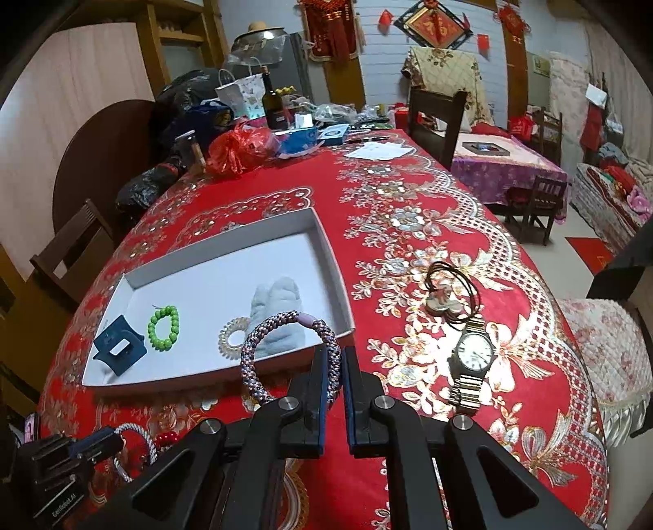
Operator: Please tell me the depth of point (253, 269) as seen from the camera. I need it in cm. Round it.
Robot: 31
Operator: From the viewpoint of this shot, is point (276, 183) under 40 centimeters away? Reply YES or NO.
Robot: NO
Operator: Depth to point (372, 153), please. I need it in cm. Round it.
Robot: 56
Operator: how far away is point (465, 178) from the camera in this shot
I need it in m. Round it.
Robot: 1.37
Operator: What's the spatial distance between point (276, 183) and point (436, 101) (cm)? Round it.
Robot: 55
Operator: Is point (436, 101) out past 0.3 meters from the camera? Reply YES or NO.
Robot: YES
